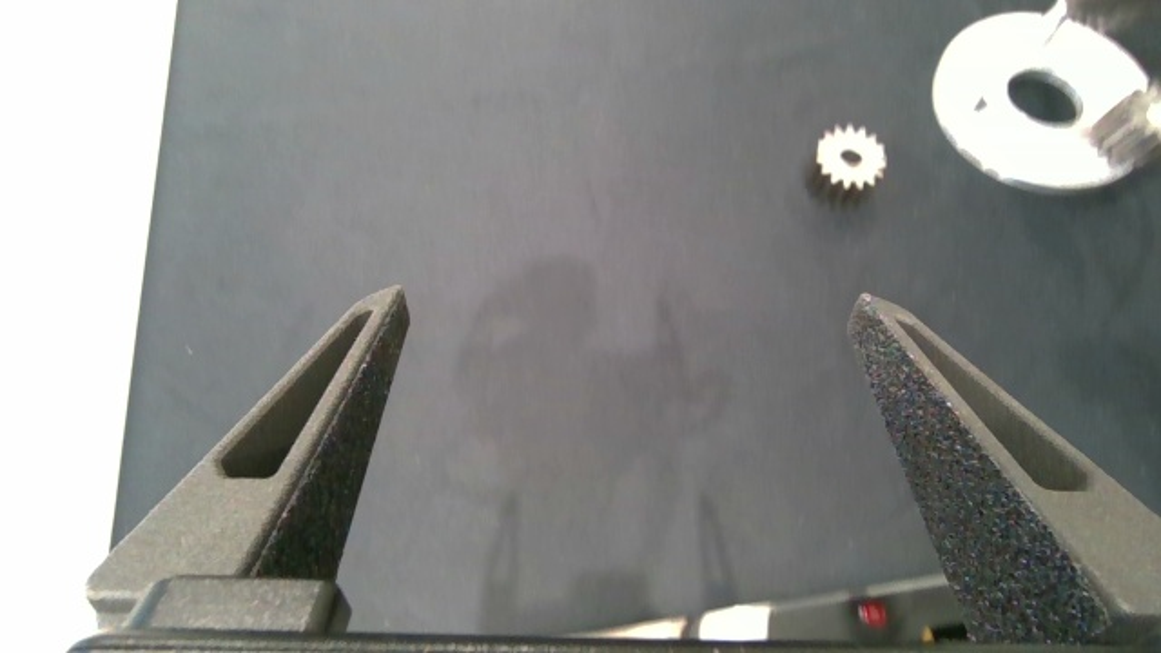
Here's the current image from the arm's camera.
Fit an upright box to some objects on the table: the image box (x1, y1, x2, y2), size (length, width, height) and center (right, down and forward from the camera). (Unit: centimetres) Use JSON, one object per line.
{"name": "small metal gear", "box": [813, 125, 887, 201], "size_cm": [5.8, 4.2, 2.6], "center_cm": [17.5, -10.7, 37.6]}

